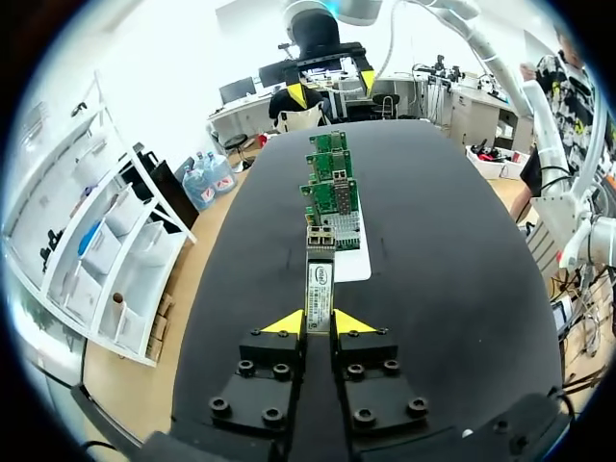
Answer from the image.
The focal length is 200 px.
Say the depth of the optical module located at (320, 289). about 106 millimetres
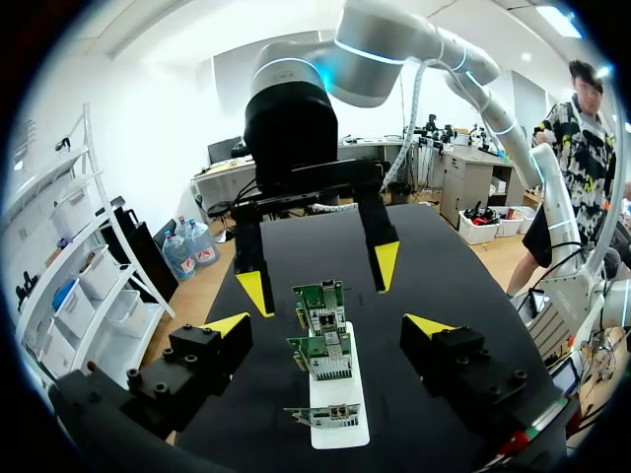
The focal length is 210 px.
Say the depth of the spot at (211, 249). about 1845 millimetres
